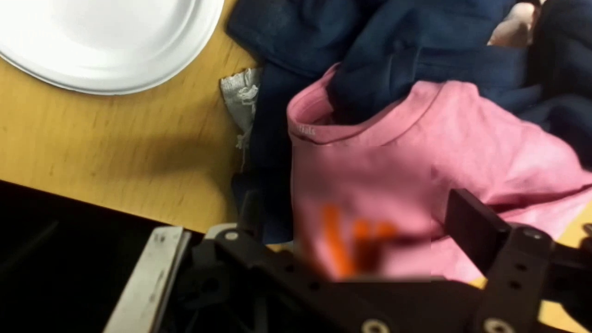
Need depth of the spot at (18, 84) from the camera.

around 24.8 cm

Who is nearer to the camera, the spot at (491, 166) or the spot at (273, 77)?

the spot at (491, 166)

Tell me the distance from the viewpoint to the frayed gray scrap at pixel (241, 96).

around 25.4 cm

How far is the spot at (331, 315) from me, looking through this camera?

around 7.2 cm

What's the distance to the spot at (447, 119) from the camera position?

around 17.9 cm

